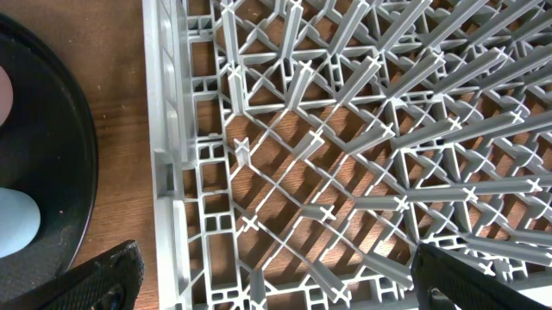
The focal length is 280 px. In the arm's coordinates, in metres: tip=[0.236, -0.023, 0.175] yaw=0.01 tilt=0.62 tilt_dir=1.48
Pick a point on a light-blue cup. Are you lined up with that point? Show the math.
Light-blue cup: pixel (20, 213)
Going straight down, the gripper lands at: (260, 224)
Offset right in the image ≈ -0.205 m
Offset up in the image ≈ 0.008 m
Image right, in the arm's axes = (cos(yaw), sin(yaw)) = (cos(0.01), sin(0.01)) = (1.000, 0.010)
Image up, in the arm's axes = (-sin(yaw), cos(yaw)) = (-0.010, 1.000)
Move = offset right × image right + offset up × image up = -0.205 × (1.000, 0.010) + 0.008 × (-0.010, 1.000) = (-0.205, 0.006) m
Target = tip + move = (0.236, -0.023) + (-0.205, 0.006) = (0.031, -0.017) m
Distance to move = √((-0.205)² + 0.006²) = 0.205 m
Lined up (within 0.02 m)? 0.205 ≥ 0.02, so no
